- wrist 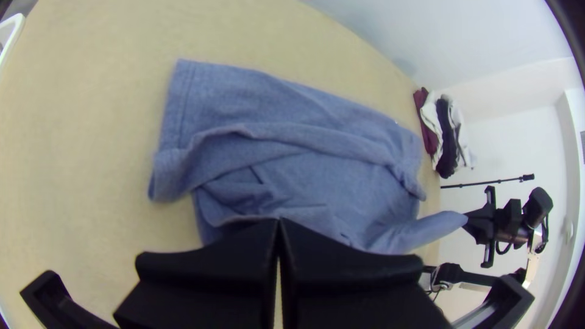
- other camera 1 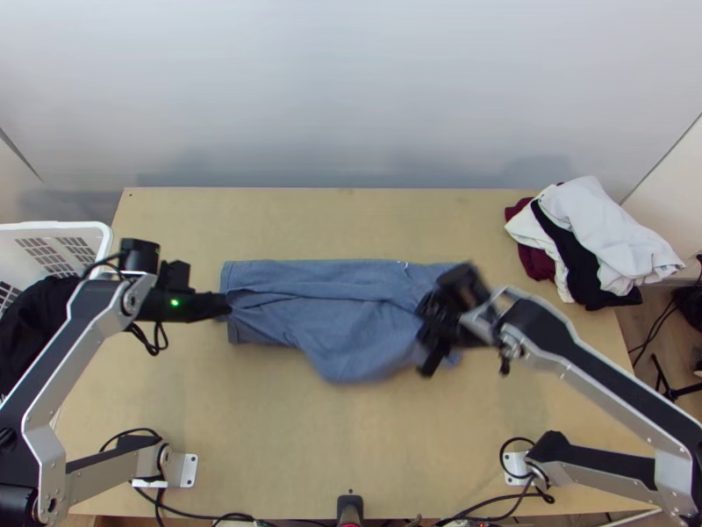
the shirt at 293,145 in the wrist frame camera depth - 25 cm
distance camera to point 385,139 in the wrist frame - 37 cm
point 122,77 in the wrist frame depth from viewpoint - 16 cm
